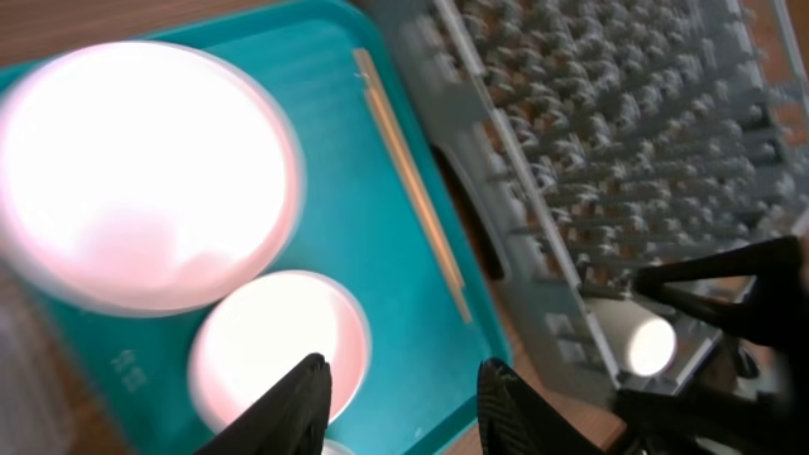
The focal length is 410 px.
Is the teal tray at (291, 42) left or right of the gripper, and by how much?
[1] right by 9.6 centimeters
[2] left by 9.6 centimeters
[2] left by 9.6 centimeters
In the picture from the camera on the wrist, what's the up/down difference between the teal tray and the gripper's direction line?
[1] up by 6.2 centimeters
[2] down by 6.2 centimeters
[1] up by 6.2 centimeters
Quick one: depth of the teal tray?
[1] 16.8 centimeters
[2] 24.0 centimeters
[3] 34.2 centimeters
[3] 34.2 centimeters
